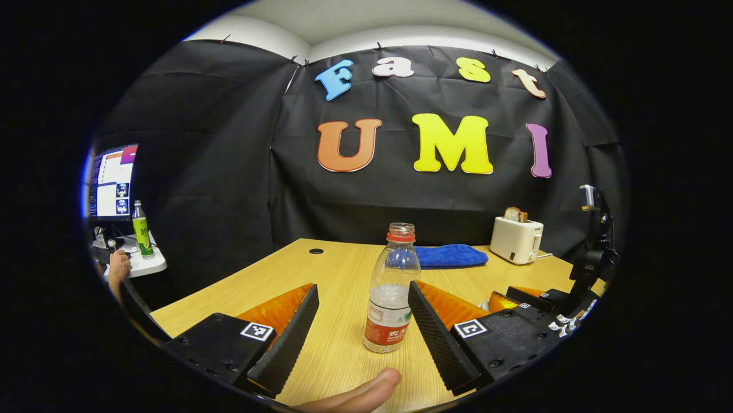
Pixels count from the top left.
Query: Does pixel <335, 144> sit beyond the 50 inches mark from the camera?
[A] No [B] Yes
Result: [A]
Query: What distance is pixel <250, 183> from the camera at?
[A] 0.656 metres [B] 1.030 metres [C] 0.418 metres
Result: [A]
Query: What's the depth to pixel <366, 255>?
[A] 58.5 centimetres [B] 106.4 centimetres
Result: [A]
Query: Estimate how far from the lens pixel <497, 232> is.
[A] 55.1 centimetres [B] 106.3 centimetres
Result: [A]
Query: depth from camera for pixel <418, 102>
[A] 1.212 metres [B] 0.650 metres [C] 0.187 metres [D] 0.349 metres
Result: [B]
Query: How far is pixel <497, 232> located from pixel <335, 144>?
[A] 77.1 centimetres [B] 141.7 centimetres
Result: [A]
